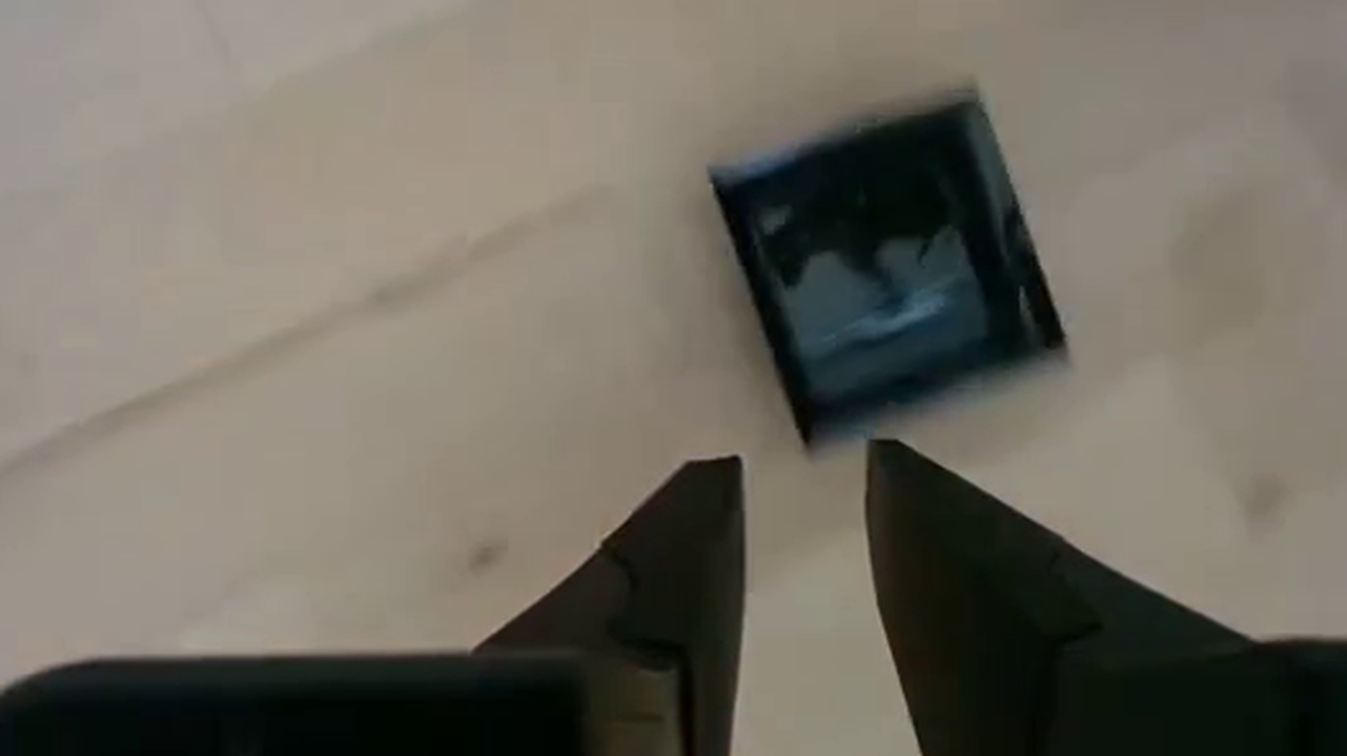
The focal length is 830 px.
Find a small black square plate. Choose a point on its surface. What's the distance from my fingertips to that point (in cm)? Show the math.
Where the fingertips would meet: pixel (796, 470), depth ~ 11.0 cm
Small black square plate: pixel (893, 266), depth ~ 17.9 cm
Ahead = object depth - fingertip depth = 17.9 - 11.0 = 6.9 cm
Right of the fingertips ~ 2.7 cm
Down from the fingertips ~ -3.2 cm
Distance = sqrt(ahead**2 + right**2 + down**2) = sqrt(6.9**2 + 2.7**2 + (-3.2)**2) = 8.1 cm
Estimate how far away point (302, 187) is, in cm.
17.6
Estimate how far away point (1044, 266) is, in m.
0.20
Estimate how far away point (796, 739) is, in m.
0.18
